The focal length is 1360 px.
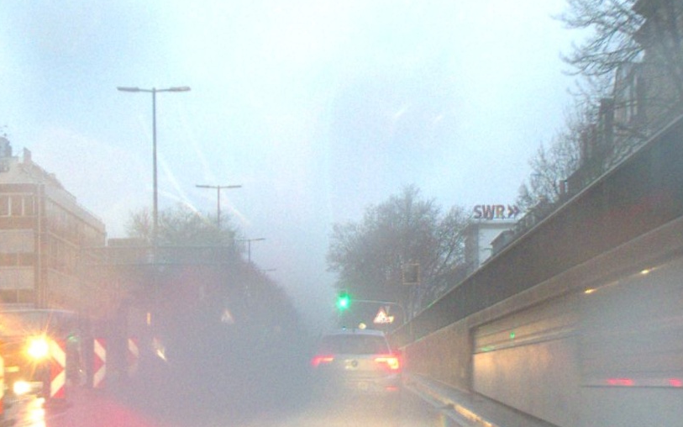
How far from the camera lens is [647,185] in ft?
46.3

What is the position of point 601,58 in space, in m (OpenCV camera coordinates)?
(7.92, -4.49, 41.66)

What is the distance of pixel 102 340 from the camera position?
95.2 ft

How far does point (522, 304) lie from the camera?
66.4 feet

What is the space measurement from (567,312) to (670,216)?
4.22m

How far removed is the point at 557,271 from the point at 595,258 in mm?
2809

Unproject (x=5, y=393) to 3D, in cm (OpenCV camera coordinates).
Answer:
(-487, 249, 1959)

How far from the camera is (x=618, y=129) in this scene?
4079cm

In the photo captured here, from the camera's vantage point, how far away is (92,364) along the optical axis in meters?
28.9

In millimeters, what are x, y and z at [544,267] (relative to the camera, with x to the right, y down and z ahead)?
(3115, 794, 20736)

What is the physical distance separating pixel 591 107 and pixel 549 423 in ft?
76.8

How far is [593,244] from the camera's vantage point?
16.9m

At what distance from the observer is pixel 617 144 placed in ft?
138

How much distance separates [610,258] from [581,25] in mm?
28338

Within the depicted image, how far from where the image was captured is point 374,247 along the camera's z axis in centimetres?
7293

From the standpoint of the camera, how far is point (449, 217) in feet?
238

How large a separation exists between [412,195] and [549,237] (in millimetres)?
53113

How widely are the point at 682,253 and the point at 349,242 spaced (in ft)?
201
